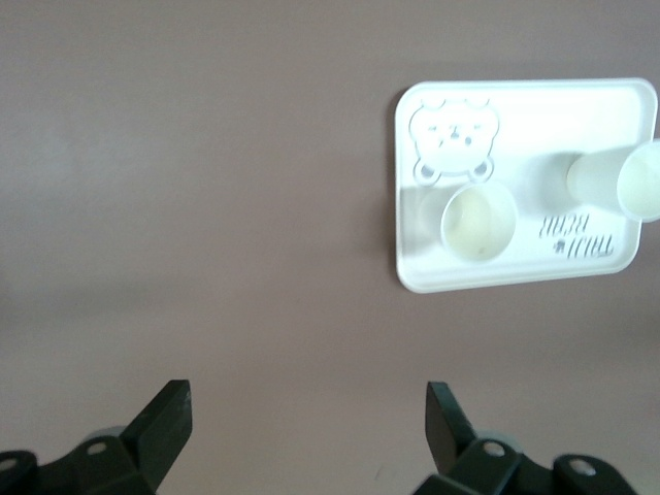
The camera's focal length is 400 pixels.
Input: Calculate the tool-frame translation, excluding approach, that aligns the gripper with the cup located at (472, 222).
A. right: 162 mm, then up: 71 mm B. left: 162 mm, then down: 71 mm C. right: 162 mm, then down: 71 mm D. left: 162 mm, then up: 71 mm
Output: A.
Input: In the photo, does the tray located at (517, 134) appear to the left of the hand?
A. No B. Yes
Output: A.
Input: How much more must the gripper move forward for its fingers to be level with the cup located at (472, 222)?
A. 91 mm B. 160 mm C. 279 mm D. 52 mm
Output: C.
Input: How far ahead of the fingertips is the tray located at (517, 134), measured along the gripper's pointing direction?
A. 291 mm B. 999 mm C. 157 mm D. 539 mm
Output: A.
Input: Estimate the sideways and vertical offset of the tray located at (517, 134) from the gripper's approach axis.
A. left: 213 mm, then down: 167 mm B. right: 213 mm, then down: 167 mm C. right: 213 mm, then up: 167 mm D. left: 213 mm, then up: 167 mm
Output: C.
